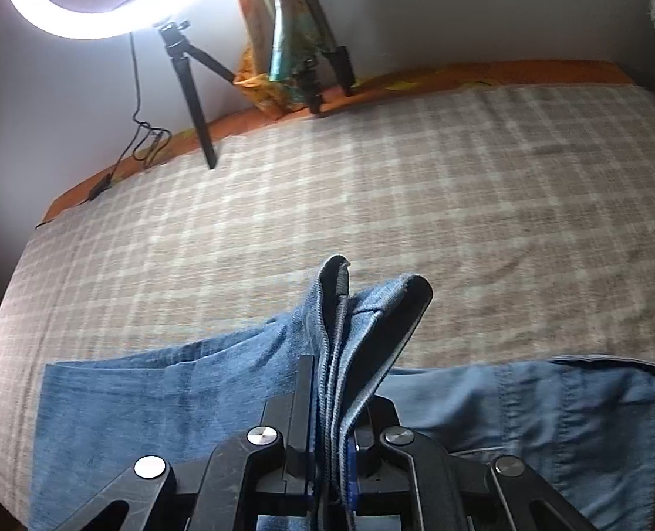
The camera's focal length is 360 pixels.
Report the depth value at the surface at (189,57). Answer in centimetres.
39.3 centimetres
Let me know the depth of the surface at (193,193). Answer in centimetres.
43.8 centimetres
Need the camera-distance difference: the surface at (128,128) minus the surface at (399,483). Answer in centimetres.
45.6 centimetres
Is the surface at (334,121) nearer to the camera than the surface at (594,147), or the other way round?
the surface at (594,147)
From this vantage point, how far off is the surface at (297,294) in centimetres?
30.9 centimetres
